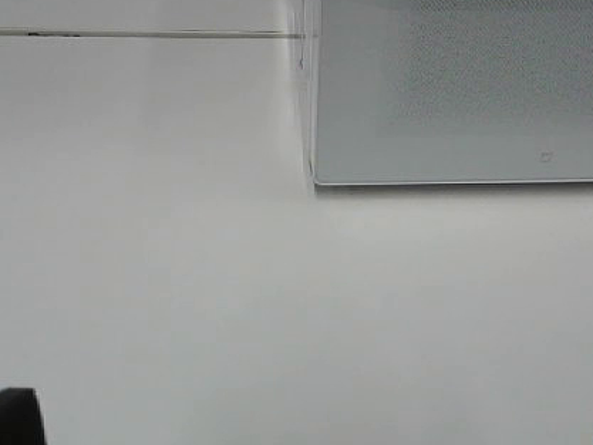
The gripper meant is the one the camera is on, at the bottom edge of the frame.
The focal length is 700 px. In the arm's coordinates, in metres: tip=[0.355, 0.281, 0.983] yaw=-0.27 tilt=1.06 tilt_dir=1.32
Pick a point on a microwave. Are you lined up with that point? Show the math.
Microwave: pixel (543, 57)
Going straight down, the gripper lands: below the picture
Gap right in the picture ≈ 0.134 m
Gap up in the picture ≈ 0.320 m
Picture right, in the arm's axes = (cos(yaw), sin(yaw)) = (cos(-0.27), sin(-0.27)) = (0.964, -0.267)
Picture up, in the arm's axes = (-sin(yaw), cos(yaw)) = (0.267, 0.964)
Move = gap right * picture right + gap up * picture up = 0.134 * (0.964, -0.267) + 0.320 * (0.267, 0.964) = (0.215, 0.273) m
Goal = tip + move = (0.355, 0.281) + (0.215, 0.273) = (0.570, 0.554) m
Distance to move = sqrt(0.215^2 + 0.273^2) = 0.347 m
Lined up (within 0.02 m)? 0.347 >= 0.02, so no
